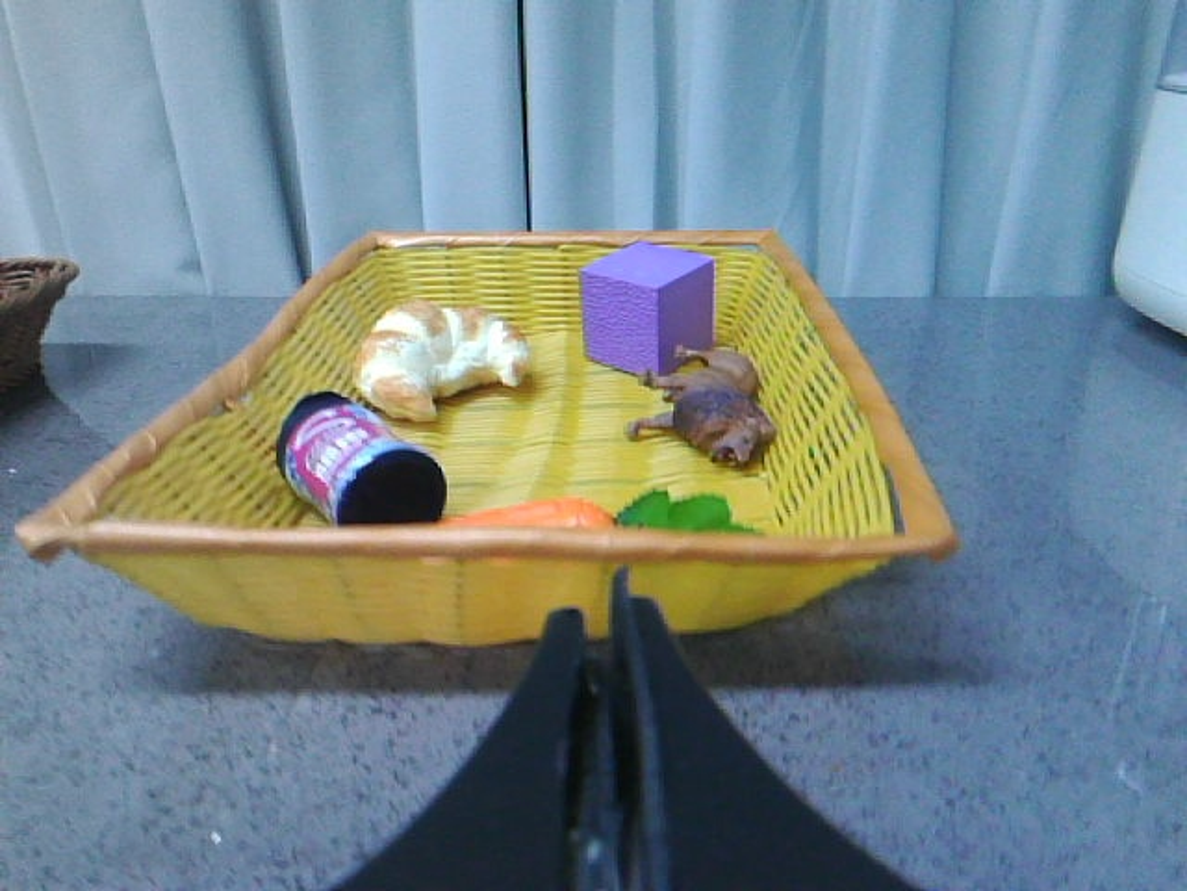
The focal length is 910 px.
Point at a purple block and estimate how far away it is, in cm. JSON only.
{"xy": [650, 292], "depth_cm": 51.8}
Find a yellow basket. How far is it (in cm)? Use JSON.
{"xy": [846, 509], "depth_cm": 33.8}
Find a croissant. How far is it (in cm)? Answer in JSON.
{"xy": [427, 351], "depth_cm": 50.7}
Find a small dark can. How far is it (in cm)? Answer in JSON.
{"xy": [340, 455], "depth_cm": 36.8}
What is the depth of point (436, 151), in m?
0.73
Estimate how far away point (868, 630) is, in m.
0.34
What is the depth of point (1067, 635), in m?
0.33
